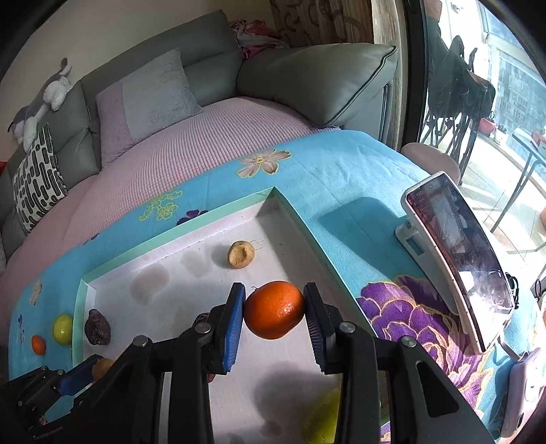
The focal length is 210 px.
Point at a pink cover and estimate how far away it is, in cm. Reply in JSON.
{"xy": [191, 143], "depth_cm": 40.3}
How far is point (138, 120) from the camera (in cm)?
50.5
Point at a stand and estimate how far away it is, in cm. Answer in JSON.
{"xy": [426, 262], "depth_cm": 15.8}
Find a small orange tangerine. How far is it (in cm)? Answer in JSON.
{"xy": [274, 309], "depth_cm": 10.2}
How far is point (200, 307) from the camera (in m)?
0.18
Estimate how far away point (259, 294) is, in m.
0.11
